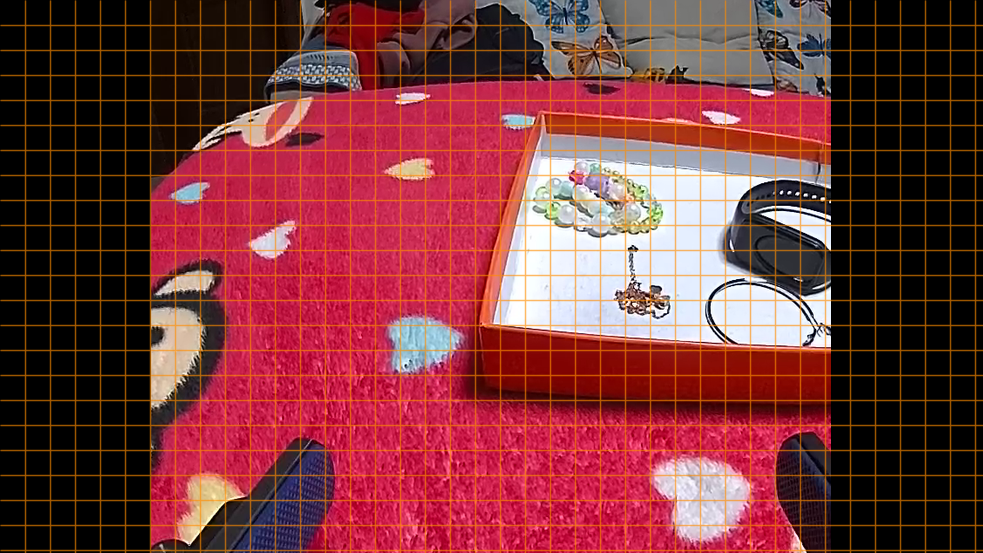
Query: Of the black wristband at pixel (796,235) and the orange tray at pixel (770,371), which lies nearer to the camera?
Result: orange tray
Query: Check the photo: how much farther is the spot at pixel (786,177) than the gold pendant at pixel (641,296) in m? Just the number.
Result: 0.079
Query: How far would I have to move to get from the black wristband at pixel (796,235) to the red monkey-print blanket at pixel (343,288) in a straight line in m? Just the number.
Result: 0.205
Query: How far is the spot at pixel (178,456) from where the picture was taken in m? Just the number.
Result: 0.167
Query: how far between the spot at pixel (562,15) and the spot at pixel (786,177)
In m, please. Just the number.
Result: 1.482
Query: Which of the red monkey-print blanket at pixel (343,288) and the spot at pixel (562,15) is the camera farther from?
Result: spot at pixel (562,15)
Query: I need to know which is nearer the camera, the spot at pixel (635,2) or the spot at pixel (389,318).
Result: spot at pixel (389,318)
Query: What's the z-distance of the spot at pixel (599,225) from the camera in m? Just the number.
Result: 0.256
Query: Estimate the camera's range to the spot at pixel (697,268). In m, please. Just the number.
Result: 0.233
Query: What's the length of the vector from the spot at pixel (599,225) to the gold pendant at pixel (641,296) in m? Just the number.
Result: 0.051
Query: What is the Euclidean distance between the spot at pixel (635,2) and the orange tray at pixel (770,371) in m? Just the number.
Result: 1.729
